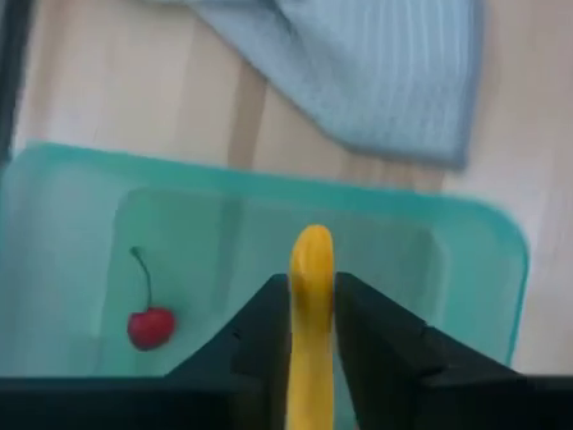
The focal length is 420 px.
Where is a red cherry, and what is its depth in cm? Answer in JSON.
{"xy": [150, 329], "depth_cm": 19.7}
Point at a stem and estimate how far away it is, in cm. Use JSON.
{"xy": [133, 251], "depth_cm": 21.7}
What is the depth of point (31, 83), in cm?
23.1
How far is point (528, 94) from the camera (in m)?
0.182
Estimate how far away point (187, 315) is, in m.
0.211
